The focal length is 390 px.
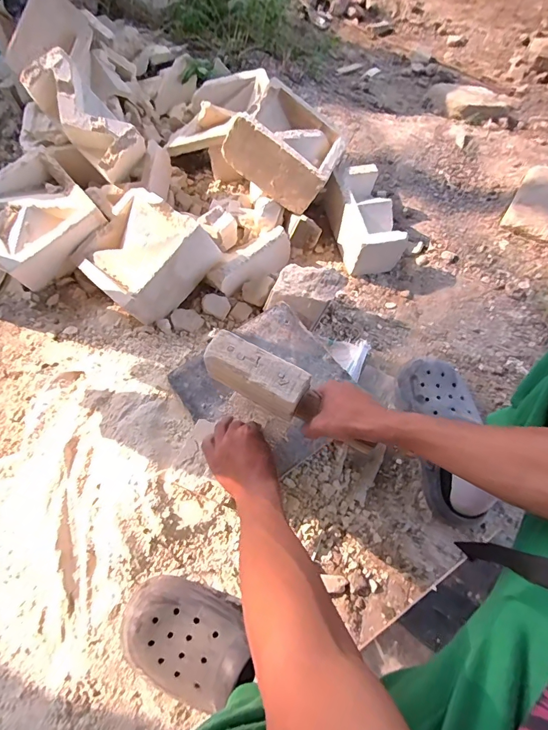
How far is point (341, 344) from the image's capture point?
2.422 ft

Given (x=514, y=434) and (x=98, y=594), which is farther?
(x=98, y=594)

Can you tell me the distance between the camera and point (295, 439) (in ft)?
1.987

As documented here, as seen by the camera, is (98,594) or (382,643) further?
(98,594)

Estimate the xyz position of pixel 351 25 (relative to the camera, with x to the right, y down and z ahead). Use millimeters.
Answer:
(304, -1323, 1529)

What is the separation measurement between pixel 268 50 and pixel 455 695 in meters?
1.350

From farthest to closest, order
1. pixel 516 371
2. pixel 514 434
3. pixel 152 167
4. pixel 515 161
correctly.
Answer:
1. pixel 515 161
2. pixel 152 167
3. pixel 516 371
4. pixel 514 434

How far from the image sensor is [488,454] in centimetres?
36.8

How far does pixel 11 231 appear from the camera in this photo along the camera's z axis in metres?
0.716

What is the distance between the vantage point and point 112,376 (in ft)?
2.140

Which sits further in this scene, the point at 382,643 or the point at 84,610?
the point at 84,610

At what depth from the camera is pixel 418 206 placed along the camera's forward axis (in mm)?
879

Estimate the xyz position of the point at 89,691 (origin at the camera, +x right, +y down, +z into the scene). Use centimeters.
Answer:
(-23.3, 41.3, 49.7)

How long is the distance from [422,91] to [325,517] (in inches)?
58.09

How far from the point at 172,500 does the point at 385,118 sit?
108.9 cm

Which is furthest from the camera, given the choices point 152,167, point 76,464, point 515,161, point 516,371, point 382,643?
point 515,161

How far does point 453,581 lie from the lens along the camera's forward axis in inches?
18.79

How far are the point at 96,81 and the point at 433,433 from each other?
3.234 ft

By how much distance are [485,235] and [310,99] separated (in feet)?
1.863

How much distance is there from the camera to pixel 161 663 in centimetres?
45.6

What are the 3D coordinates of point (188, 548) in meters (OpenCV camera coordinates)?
(-0.121, 0.259, 0.554)

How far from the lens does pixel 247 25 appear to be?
1.097 m

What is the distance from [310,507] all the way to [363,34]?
178.2 cm
